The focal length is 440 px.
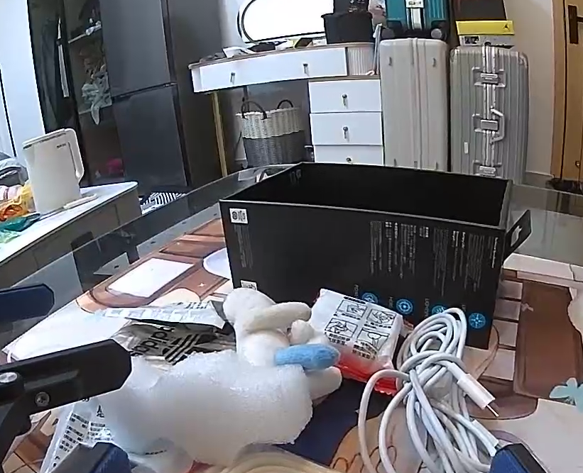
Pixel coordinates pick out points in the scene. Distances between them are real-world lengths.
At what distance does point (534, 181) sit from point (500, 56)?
799 millimetres

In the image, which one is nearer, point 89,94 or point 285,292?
point 285,292

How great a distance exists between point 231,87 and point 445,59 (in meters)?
1.065

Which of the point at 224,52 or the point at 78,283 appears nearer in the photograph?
the point at 78,283

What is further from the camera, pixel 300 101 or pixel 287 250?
pixel 300 101

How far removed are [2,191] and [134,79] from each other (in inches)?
55.52

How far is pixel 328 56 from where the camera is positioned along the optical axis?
76.17 inches

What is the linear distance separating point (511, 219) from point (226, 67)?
215.7cm

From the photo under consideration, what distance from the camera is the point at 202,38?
2.377m

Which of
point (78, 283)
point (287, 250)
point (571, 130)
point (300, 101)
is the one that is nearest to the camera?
point (287, 250)

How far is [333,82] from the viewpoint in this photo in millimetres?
1988

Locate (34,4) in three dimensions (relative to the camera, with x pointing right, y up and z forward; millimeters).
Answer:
(-1842, 1809, 2447)

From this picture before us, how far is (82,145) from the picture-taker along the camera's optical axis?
2.806m

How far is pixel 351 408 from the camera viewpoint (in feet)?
0.644

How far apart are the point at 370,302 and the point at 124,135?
263.1 centimetres

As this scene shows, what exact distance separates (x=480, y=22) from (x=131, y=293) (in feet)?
6.419

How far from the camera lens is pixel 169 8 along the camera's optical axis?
2129mm

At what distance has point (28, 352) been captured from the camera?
0.271 meters

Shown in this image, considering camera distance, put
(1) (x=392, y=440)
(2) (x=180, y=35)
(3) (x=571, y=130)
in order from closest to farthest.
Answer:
(1) (x=392, y=440), (3) (x=571, y=130), (2) (x=180, y=35)

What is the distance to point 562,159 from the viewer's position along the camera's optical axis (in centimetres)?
206.5

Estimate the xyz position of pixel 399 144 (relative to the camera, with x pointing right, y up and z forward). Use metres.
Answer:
(0.488, 0.440, 1.953)

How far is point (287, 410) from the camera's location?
0.483 feet

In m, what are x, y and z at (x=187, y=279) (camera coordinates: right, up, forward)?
(-0.086, -0.033, 0.353)
